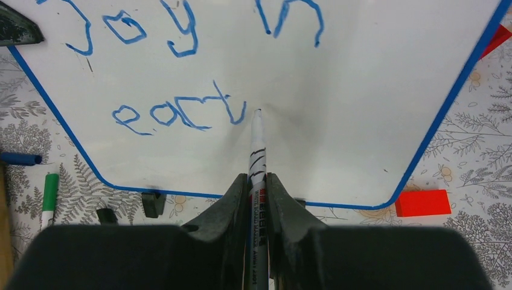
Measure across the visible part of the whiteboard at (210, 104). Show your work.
True size ≈ 29.9 cm
Edge pixels: (48, 104), (450, 104)
Size in the image = 450 − 48 = 402 px
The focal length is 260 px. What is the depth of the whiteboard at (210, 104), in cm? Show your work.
Distance from the camera = focal length × true size ÷ size in the image = 260 × 29.9 ÷ 402 = 19.3 cm
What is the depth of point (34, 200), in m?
0.299
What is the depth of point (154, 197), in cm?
26.5
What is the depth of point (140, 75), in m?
0.181
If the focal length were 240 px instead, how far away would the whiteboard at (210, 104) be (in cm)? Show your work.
Distance from the camera = focal length × true size ÷ size in the image = 240 × 29.9 ÷ 402 = 17.9 cm
